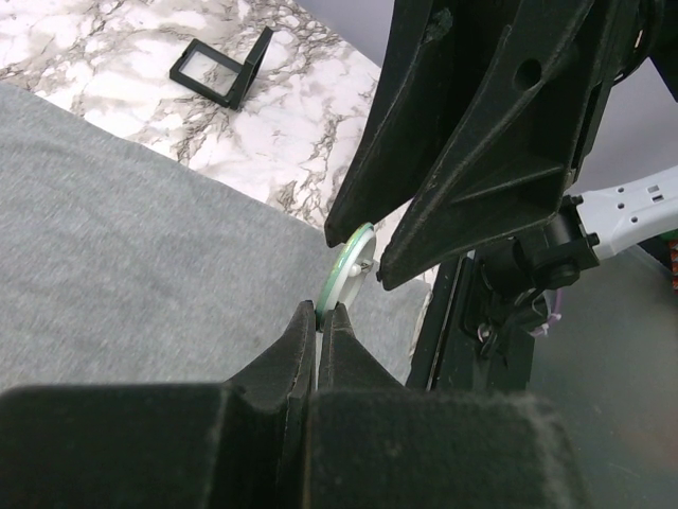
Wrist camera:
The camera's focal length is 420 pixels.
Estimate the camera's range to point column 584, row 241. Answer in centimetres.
Maybe 41.3 centimetres.

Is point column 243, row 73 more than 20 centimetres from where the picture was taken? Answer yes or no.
yes

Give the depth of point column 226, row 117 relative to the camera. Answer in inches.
Roughly 18.5 inches.

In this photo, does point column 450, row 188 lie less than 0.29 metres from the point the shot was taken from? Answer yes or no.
yes

